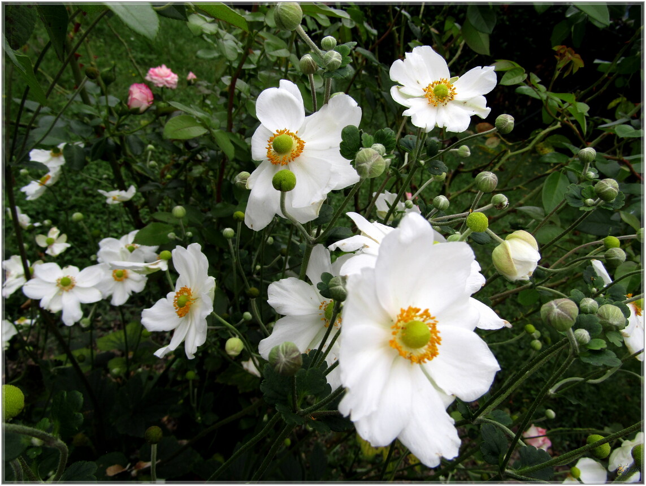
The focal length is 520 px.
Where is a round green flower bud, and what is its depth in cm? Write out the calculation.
Location: (559, 313)
Edges: (541, 313), (578, 314)
Size in pixels = √((578 - 541)² + (314 - 313)²) = 37 px
True size ≈ 1.3 cm
Distance from the camera = focal length · true size / size in pixels = 520 · 1.3 / 37 = 18.3 cm
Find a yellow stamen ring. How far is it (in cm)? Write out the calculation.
Location: (416, 335)
Edges: (407, 308), (424, 362)
Size in pixels = √((424 - 407)² + (362 - 308)²) = 57 px
True size ≈ 2.0 cm
Distance from the camera = focal length · true size / size in pixels = 520 · 2.0 / 57 = 18.2 cm
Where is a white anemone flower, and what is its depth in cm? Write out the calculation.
Location: (412, 343)
Edges: (410, 450), (416, 215)
Size in pixels = √((416 - 410)² + (450 - 215)²) = 235 px
True size ≈ 7.9 cm
Distance from the camera = focal length · true size / size in pixels = 520 · 7.9 / 235 = 17.5 cm
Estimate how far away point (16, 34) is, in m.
0.20
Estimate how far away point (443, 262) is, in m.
0.18
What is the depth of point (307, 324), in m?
0.23
